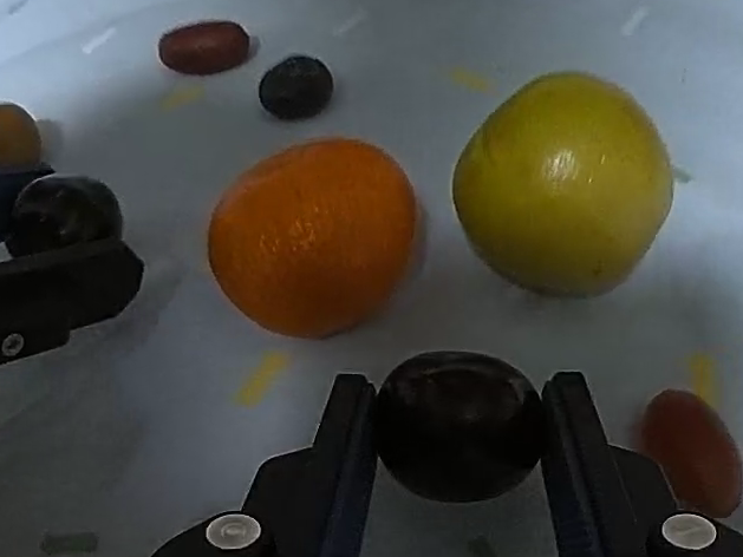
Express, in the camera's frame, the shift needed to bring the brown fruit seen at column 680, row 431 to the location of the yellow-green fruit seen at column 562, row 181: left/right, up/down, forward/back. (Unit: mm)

Left: 23 mm, up: 49 mm, forward: 10 mm

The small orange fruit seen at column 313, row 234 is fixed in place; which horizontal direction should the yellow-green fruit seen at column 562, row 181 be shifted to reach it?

Left

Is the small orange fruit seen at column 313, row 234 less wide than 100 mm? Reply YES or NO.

YES

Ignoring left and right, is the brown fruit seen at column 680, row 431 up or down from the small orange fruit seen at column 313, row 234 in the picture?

Down

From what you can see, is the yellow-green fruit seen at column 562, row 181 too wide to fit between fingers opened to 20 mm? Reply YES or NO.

YES

